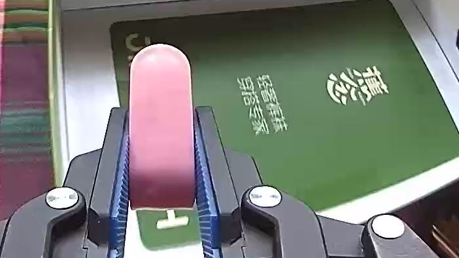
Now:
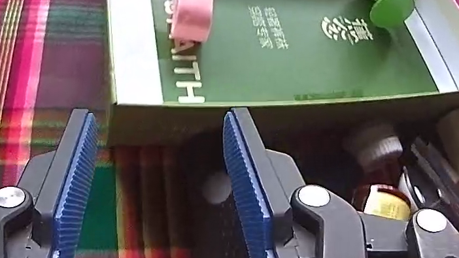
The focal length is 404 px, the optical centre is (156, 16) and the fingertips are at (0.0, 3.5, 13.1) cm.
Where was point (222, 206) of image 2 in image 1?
out of view
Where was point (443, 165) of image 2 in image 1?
out of view
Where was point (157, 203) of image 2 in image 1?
out of view
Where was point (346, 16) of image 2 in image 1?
[356, 66]
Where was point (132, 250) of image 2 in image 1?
out of view
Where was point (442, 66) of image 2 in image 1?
out of view
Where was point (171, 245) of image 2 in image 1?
out of view
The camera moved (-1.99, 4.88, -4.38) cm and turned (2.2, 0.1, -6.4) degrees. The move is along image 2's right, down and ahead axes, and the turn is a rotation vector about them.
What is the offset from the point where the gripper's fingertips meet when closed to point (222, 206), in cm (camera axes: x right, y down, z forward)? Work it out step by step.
In image 1: out of view, so can't triangulate
Estimated depth ≈ 13.6 cm
Right of the camera ≈ 2.4 cm
Down from the camera ≈ 7.0 cm
Offset = (right, down, depth) − fingertips = (2.4, 7.0, 13.6) − (0.0, 3.5, 13.1) = (2.4, 3.5, 0.5) cm
Between the fingers? no
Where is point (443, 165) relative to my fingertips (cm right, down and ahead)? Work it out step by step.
In image 1: out of view, so can't triangulate
Estimated depth ≈ 17.0 cm
Right of the camera ≈ 15.9 cm
Down from the camera ≈ 8.3 cm
Offset = (right, down, depth) − fingertips = (15.9, 8.3, 17.0) − (0.0, 3.5, 13.1) = (15.9, 4.8, 3.9) cm
Between the fingers? no
